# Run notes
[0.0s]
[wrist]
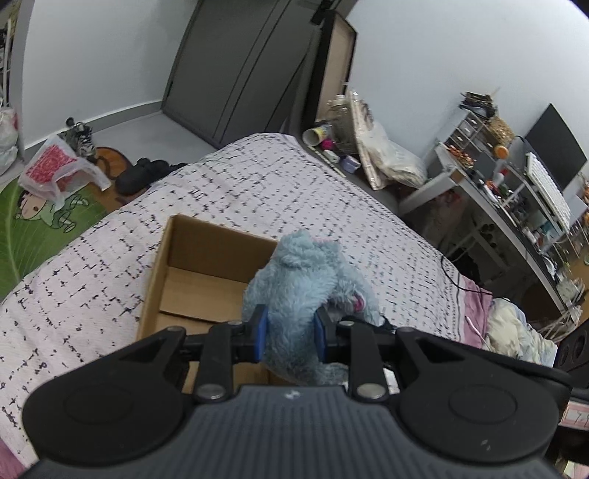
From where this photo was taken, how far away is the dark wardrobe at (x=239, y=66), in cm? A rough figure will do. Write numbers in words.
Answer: One hundred fifteen centimetres
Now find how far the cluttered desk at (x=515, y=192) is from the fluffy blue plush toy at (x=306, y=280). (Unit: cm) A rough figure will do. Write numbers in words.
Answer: One hundred four centimetres
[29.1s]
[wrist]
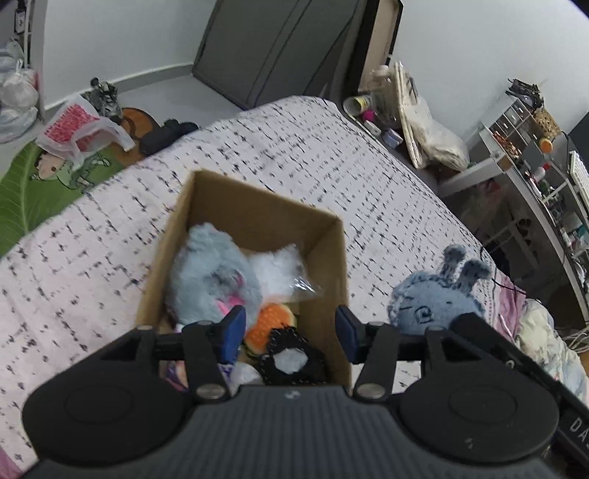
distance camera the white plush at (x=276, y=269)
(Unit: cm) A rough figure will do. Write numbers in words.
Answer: Twenty-eight centimetres
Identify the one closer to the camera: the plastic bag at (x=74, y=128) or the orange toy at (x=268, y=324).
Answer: The orange toy
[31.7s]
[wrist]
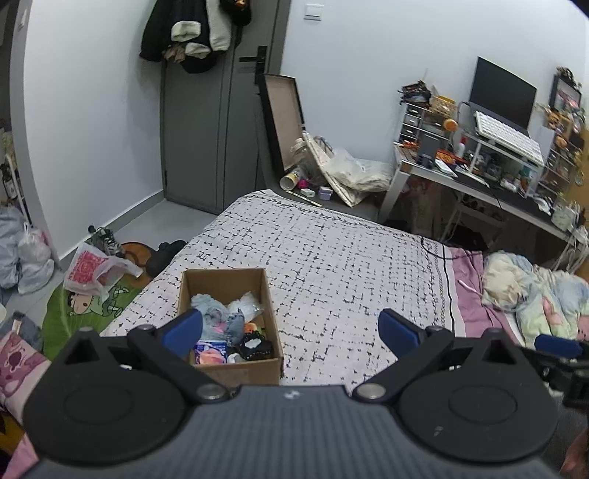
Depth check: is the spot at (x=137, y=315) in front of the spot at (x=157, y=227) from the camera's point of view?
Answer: Yep
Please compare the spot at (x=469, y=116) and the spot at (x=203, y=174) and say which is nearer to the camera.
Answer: The spot at (x=469, y=116)
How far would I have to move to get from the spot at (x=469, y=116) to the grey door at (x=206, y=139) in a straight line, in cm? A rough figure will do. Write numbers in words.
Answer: One hundred forty-two centimetres
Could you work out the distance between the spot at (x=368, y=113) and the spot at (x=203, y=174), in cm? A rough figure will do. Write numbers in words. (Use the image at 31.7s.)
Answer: One hundred five centimetres
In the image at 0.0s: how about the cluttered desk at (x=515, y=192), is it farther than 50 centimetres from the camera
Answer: Yep
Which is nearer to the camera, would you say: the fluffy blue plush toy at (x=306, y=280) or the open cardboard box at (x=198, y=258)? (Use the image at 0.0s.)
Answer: The fluffy blue plush toy
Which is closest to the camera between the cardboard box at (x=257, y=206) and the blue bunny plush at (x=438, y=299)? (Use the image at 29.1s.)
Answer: The blue bunny plush
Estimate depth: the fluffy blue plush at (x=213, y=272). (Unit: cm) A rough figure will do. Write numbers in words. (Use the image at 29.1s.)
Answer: Twenty-two centimetres
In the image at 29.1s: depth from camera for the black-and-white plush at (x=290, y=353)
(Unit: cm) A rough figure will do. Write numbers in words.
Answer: Twenty-two centimetres
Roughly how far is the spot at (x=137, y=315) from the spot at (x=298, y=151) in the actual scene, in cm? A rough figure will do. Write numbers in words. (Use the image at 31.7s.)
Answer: Ninety-one centimetres
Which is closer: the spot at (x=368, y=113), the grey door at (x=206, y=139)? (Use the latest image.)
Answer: The spot at (x=368, y=113)
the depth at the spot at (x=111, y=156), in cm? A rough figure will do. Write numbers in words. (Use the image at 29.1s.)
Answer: Eighty centimetres
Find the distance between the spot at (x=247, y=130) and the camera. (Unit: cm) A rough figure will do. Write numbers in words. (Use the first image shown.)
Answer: One hundred thirty-three centimetres
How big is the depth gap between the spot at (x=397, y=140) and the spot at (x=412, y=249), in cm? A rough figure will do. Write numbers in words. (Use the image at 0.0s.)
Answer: Forty-one centimetres
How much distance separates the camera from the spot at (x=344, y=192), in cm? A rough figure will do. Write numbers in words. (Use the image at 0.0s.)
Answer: Sixty-nine centimetres
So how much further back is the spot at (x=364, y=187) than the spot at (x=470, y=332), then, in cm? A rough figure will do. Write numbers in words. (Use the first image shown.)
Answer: Twenty-six centimetres
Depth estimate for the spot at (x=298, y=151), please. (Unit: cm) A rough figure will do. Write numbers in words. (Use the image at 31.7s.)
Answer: One hundred twelve centimetres
